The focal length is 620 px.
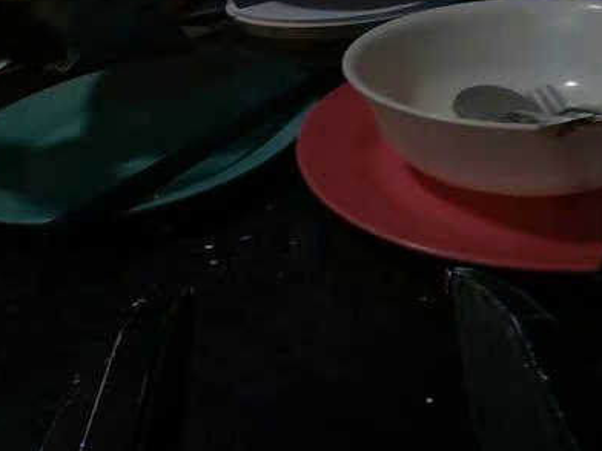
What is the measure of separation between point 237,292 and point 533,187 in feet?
0.390

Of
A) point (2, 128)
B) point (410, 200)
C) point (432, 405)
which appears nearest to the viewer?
point (432, 405)

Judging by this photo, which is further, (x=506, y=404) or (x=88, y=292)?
(x=88, y=292)

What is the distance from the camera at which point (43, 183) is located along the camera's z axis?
13.01 inches

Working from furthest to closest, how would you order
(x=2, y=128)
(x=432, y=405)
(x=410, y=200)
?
(x=2, y=128)
(x=410, y=200)
(x=432, y=405)

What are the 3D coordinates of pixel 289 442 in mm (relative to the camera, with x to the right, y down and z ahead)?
(-4, 64, 187)

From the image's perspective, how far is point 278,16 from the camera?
0.518m

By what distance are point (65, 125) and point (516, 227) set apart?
10.94 inches

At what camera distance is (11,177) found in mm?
337

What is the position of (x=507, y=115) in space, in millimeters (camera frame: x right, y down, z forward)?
(100, -54, 304)

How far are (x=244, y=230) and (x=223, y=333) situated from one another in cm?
6.8

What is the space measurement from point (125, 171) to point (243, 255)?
10.6 cm

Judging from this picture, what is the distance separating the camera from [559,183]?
23.1 centimetres

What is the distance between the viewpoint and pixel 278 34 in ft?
1.695

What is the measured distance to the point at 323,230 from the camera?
278mm

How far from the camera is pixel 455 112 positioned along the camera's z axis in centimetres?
31.6

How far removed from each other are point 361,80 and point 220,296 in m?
0.118

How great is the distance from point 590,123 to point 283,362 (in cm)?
12.8

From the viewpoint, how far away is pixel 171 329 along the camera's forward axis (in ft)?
0.284

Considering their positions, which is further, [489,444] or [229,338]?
[229,338]

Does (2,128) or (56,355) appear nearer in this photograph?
(56,355)

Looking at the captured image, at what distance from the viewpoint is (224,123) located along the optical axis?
0.345m

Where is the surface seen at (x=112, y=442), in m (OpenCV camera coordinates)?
(-0.021, 0.024, 0.069)
